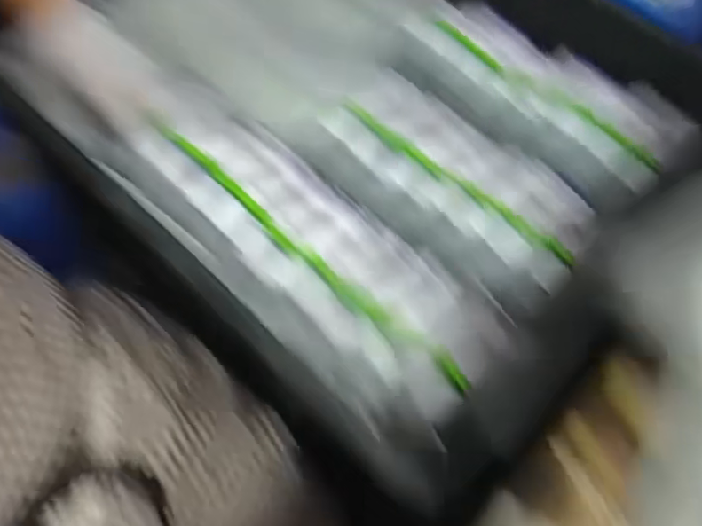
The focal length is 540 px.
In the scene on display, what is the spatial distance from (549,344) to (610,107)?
0.291 m

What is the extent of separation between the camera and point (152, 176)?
1.587 feet

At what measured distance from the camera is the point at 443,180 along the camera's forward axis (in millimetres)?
502

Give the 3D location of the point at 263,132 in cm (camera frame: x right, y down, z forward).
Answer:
(-8.6, -12.7, 51.9)

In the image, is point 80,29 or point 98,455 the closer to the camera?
point 98,455

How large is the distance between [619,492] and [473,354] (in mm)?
148

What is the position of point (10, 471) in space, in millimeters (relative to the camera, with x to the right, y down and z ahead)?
(-190, 116, 288)

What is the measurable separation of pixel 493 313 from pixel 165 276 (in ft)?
1.034

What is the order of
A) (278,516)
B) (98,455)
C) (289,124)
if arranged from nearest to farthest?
(98,455) < (278,516) < (289,124)

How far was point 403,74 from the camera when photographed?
55.5cm

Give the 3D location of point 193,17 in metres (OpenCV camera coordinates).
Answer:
(-0.174, -0.272, 0.581)

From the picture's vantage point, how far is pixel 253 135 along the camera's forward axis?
517 millimetres

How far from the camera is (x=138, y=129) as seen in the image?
48.0 cm

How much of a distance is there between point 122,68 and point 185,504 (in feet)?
1.240

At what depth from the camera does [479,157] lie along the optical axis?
52.7 cm

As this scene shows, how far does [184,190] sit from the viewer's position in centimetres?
48.6

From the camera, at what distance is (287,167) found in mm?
505

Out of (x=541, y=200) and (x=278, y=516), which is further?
(x=541, y=200)

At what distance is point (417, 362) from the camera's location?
0.424 metres

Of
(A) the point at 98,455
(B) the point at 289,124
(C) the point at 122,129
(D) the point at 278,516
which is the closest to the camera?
(A) the point at 98,455

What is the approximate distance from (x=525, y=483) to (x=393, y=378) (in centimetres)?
13.4

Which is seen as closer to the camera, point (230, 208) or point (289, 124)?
point (230, 208)

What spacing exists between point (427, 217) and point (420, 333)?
0.111 meters
